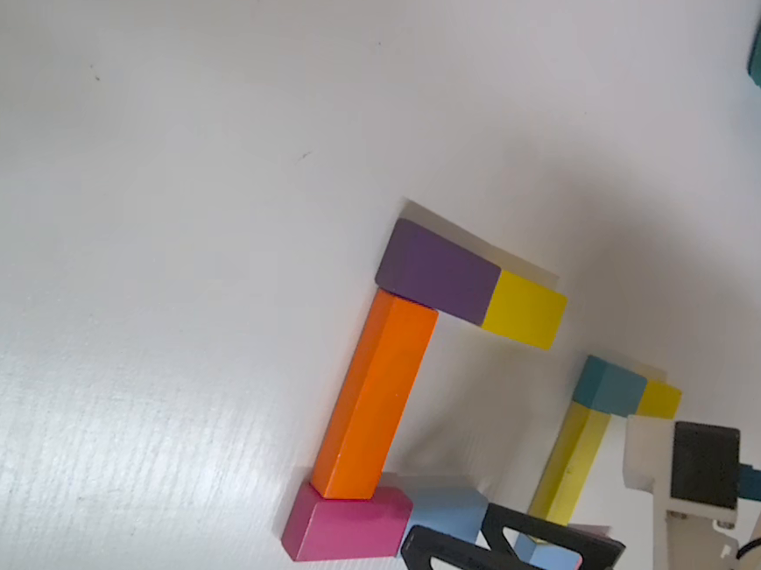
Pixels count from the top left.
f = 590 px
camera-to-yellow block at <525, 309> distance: 30.3cm
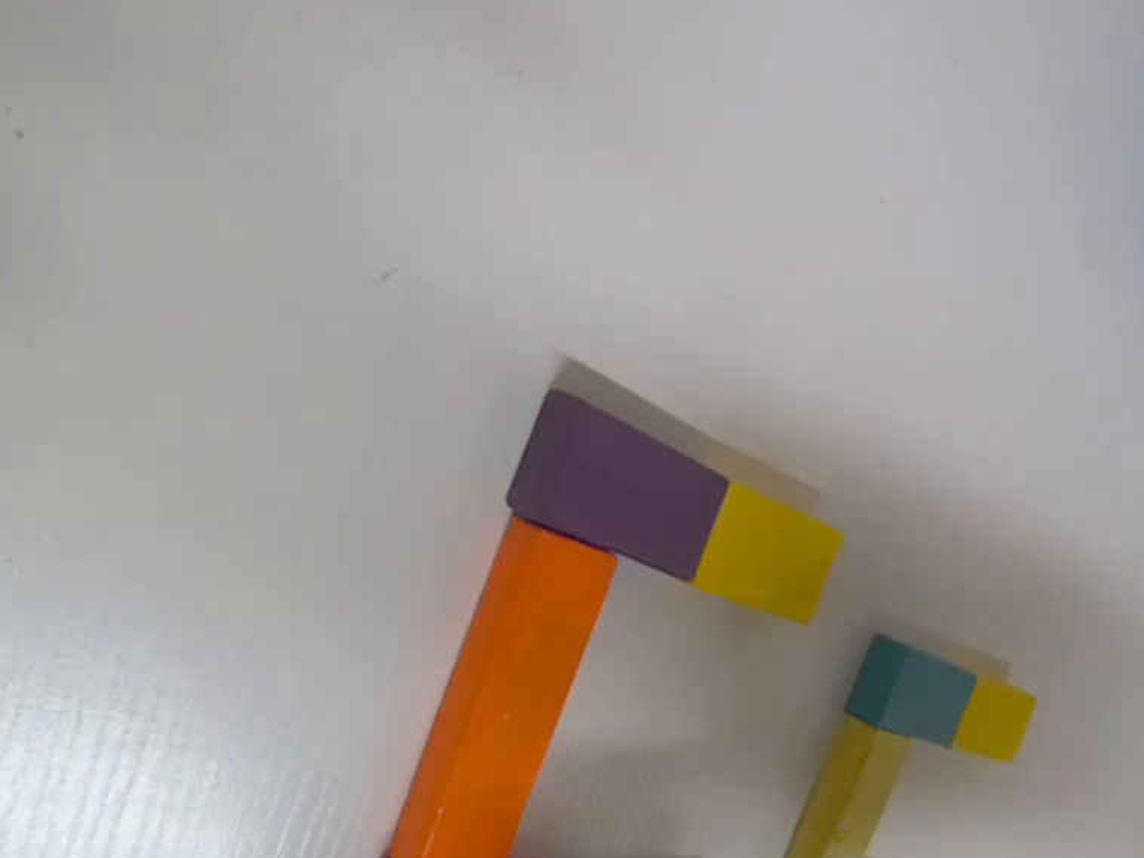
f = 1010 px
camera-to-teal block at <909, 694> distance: 37.0cm
